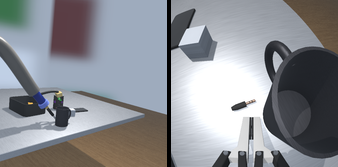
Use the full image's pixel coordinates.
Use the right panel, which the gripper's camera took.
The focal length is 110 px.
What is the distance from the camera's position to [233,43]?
19.6 cm

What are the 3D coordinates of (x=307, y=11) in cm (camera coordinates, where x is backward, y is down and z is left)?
(-153.2, -128.4, -94.3)

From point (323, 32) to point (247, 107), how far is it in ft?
5.82

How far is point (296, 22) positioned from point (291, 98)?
0.593 feet

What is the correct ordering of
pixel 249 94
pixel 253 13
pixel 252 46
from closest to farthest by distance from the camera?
pixel 249 94
pixel 252 46
pixel 253 13

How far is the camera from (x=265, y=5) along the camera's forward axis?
0.800ft

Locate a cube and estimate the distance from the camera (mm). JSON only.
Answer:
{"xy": [196, 42], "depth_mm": 148}

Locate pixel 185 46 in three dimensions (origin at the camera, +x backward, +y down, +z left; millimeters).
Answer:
(-152, -62, 114)

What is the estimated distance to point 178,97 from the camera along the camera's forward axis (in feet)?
0.53

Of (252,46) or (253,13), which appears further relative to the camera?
(253,13)

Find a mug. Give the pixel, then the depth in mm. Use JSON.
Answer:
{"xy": [313, 100], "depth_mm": 134}

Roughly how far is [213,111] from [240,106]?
0.04m

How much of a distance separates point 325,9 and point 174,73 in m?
2.65

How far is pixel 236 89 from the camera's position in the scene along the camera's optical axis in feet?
0.54

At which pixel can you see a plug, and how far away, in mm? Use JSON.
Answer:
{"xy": [241, 105], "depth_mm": 147}

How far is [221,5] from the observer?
254 mm

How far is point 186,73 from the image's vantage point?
17.7cm

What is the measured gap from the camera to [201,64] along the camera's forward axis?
0.18 m

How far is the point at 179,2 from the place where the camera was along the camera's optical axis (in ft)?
1.01

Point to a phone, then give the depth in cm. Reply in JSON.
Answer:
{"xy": [177, 30], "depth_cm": 21.5}
